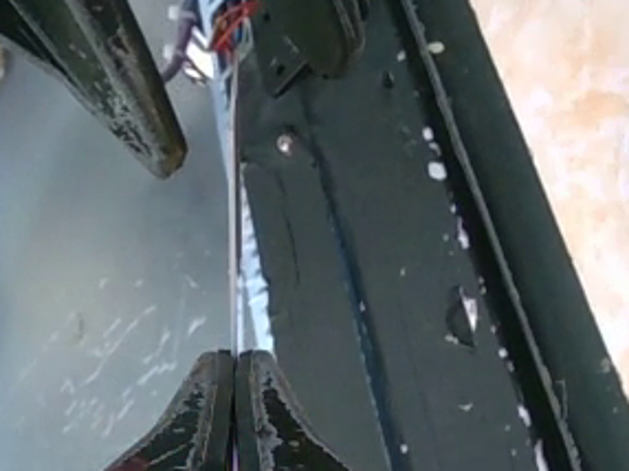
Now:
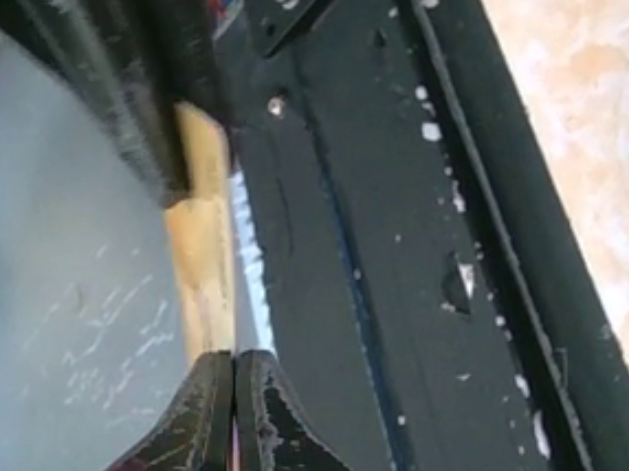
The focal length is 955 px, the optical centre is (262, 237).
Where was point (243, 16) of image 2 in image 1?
[252, 56]
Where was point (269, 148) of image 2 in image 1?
[277, 184]
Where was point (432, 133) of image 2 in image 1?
[437, 172]
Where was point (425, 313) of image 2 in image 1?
[429, 345]
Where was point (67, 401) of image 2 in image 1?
[64, 429]
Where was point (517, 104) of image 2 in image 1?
[521, 146]
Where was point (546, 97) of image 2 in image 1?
[550, 140]
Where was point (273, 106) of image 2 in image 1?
[282, 143]
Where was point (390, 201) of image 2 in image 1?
[395, 236]
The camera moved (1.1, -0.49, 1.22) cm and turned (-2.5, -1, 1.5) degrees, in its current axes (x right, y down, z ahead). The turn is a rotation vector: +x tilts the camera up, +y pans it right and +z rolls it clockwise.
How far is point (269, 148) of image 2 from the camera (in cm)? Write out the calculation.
Match in image 1: (277, 184)
Lens distortion: small
With the camera's turn undone = (277, 184) rotated by (2.5, 1, -1.5) degrees = (292, 141)
Disparity in x = 292 - 269 = 23 px
Pixels from centre = 292 - 262 = 30 px
Depth = (focal length * move right - pixels from centre * move ahead) / disparity = (955 * 1.1 - 30 * 1.22) / 23 = (1050.5 - 36.6) / 23 = 1013.9 / 23 = 44.1 cm
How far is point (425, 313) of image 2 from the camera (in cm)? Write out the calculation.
Match in image 1: (429, 345)
Lens distortion: small
With the camera's turn undone = (429, 345) rotated by (2.5, 1, -1.5) degrees = (448, 299)
Disparity in x = 448 - 425 = 23 px
Pixels from centre = 448 - 262 = 186 px
Depth = (focal length * move right - pixels from centre * move ahead) / disparity = (955 * 1.1 - 186 * 1.22) / 23 = (1050.5 - 226.92) / 23 = 823.58 / 23 = 35.8 cm
